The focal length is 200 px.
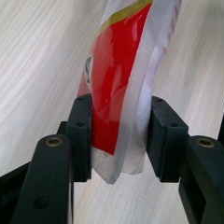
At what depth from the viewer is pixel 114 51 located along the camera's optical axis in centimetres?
8.6

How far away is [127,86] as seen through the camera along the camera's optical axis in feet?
0.273

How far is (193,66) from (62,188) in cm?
30.1

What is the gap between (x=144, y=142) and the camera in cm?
9.6

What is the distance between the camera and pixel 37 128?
0.777 ft

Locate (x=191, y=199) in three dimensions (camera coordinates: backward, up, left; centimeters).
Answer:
(-7.4, -3.2, -2.9)

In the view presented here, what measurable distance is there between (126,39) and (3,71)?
22.3cm

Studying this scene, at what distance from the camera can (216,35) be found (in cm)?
33.8

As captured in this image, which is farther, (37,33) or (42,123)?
(37,33)

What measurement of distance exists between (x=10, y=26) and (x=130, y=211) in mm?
283

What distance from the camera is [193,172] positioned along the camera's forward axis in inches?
2.80

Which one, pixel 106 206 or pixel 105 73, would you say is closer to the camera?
pixel 105 73

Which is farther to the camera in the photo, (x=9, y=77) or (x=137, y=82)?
(x=9, y=77)

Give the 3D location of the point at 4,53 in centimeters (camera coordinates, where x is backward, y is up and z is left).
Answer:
(-25.9, 7.6, 14.1)

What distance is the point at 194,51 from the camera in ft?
1.045

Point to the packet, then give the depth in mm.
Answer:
(120, 70), 84 mm

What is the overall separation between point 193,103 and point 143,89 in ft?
0.746

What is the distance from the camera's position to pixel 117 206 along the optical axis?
8.90 inches
